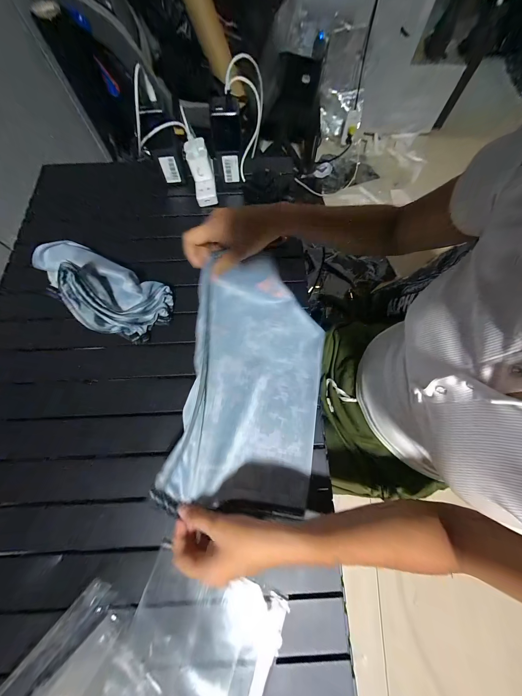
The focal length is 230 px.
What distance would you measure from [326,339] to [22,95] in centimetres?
124.0

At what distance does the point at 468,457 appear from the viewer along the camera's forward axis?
0.187 meters

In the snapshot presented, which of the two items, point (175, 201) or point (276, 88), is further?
point (276, 88)

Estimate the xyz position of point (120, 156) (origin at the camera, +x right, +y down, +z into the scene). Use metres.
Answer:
(-0.589, -0.800, 0.941)

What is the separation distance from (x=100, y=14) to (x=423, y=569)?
4.452 ft

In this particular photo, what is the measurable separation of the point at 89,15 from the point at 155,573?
1301mm

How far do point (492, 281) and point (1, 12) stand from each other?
1.253 m

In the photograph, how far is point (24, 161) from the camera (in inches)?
33.98

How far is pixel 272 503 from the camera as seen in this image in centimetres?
31.8

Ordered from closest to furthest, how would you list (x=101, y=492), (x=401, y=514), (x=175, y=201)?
(x=401, y=514)
(x=101, y=492)
(x=175, y=201)

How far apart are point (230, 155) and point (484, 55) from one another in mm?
1526

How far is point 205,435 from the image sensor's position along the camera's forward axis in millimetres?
293

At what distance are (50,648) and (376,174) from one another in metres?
1.680

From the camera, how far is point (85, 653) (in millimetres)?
267

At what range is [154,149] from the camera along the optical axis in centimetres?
44.3

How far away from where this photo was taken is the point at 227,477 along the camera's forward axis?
0.302 metres

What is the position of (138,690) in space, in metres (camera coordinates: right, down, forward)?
(-0.140, 0.391, 0.257)

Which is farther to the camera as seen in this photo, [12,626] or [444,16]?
[444,16]

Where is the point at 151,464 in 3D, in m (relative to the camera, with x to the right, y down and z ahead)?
(-0.164, 0.175, 0.337)

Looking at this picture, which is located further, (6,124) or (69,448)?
(6,124)

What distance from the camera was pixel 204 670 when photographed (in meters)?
0.264

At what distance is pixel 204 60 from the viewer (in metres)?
0.778

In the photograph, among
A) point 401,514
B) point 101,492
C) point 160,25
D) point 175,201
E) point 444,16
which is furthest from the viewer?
point 444,16
